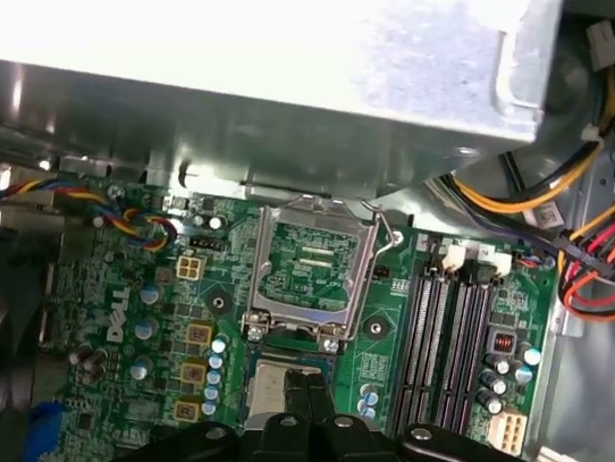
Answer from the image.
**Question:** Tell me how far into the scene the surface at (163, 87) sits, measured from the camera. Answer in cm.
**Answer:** About 7.2 cm from the camera.

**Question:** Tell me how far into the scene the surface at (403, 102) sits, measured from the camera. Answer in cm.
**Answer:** About 7.0 cm from the camera.

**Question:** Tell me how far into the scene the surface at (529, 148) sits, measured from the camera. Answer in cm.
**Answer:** About 22.6 cm from the camera.

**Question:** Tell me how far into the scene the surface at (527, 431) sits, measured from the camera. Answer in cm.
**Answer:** About 21.7 cm from the camera.

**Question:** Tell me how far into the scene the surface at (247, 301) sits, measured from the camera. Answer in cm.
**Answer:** About 20.4 cm from the camera.

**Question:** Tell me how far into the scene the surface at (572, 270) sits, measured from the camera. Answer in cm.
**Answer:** About 18.7 cm from the camera.

